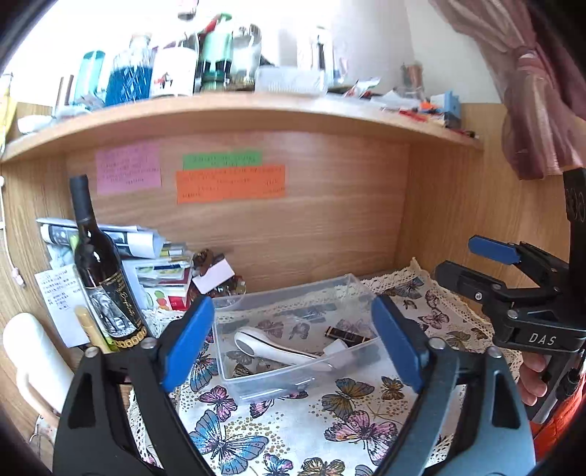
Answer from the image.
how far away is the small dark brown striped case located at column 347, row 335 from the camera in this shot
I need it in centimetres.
Around 34.0 centimetres.
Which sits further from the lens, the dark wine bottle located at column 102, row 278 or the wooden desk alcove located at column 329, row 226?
The wooden desk alcove.
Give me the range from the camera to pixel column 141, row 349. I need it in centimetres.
Around 6.4 centimetres.
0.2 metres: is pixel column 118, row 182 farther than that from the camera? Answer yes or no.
Yes.
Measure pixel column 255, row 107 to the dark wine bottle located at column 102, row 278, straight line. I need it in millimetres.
Around 263 millimetres.
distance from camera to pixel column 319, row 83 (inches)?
Around 6.4 inches.
